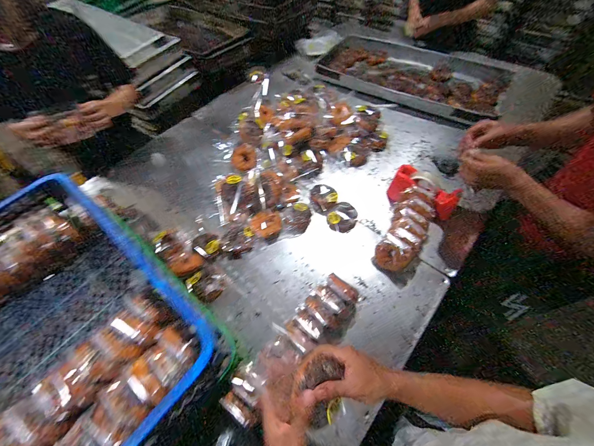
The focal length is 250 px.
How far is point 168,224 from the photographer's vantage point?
0.822m

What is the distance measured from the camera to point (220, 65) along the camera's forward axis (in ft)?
3.918

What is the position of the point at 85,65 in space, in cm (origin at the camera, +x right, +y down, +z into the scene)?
(-70.8, -52.8, 84.1)

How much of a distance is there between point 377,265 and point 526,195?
0.352 metres

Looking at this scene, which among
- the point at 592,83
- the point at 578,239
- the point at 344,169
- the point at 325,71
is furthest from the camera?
the point at 325,71

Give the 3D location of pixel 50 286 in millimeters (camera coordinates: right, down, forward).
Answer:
(-569, 146, 581)

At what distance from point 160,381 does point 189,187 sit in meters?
0.668

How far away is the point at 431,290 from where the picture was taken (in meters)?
0.674

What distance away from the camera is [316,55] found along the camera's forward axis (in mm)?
1222

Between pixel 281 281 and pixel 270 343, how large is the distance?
0.168 meters

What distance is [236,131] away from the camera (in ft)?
2.935

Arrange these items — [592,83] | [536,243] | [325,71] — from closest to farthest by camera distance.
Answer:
[592,83], [536,243], [325,71]

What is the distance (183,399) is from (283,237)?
0.454 meters

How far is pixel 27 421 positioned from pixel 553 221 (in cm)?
96.3

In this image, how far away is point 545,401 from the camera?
0.328 meters

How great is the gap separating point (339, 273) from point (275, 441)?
440 mm

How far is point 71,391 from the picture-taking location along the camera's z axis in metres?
0.402

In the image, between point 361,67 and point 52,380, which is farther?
point 361,67

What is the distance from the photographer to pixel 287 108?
985 mm

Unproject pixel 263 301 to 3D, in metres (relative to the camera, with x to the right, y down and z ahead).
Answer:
(-0.089, 0.209, 0.670)

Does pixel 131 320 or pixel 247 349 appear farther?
pixel 247 349

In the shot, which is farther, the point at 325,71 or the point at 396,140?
the point at 325,71

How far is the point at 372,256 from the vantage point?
2.389 ft
